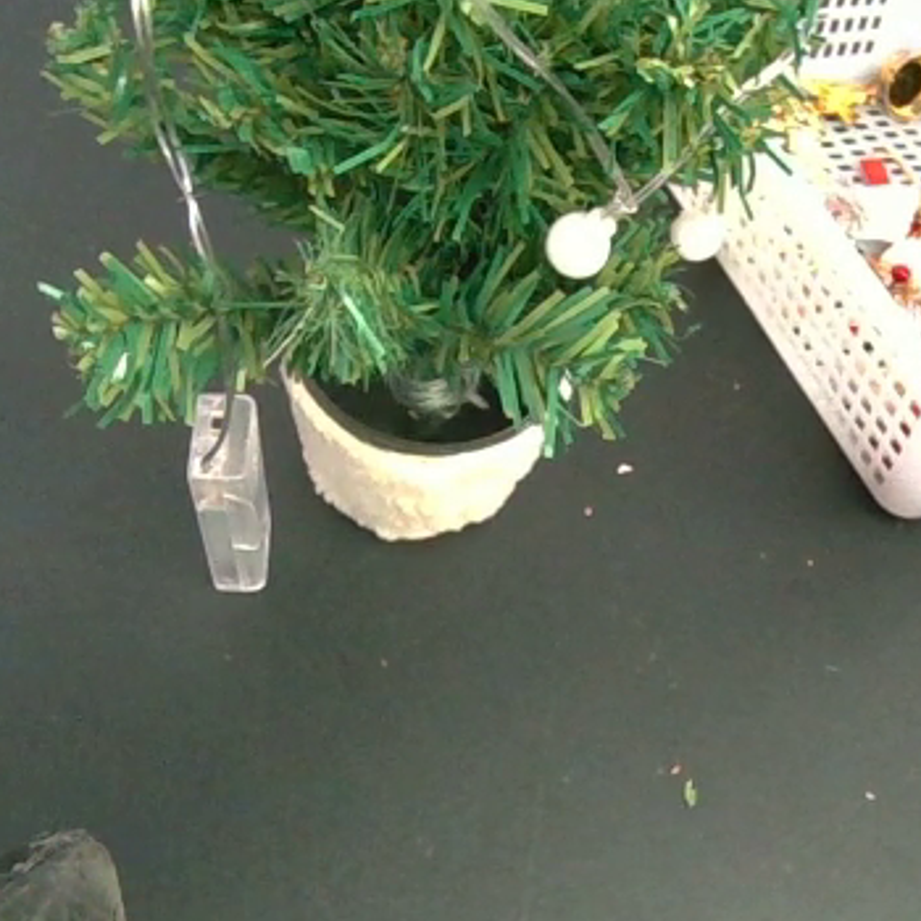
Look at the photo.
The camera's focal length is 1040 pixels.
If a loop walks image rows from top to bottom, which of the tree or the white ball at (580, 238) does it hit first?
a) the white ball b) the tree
b
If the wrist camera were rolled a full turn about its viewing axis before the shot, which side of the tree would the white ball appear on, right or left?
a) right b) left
a
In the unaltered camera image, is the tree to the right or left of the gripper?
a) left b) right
a
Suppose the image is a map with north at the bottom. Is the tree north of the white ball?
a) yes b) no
b
